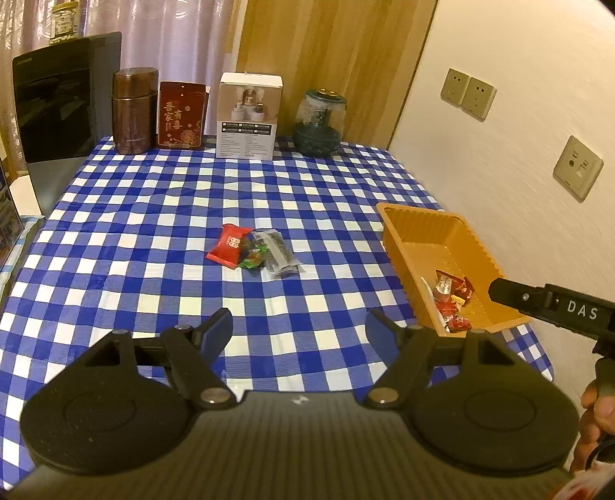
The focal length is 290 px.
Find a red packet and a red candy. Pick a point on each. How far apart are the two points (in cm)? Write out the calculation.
Red packet: at (182, 106), depth ~ 55.8 cm
Red candy: at (225, 254), depth ~ 40.5 cm
Offset across the image ~ 35.9 cm
Depth offset = 55.8 - 40.5 = 15.3 cm
Distance = sqrt(offset across the image**2 + depth offset**2) = sqrt(35.9**2 + 15.3**2) = 39.0 cm
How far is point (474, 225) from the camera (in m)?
0.58
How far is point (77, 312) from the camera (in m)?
0.28
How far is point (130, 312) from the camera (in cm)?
30.6
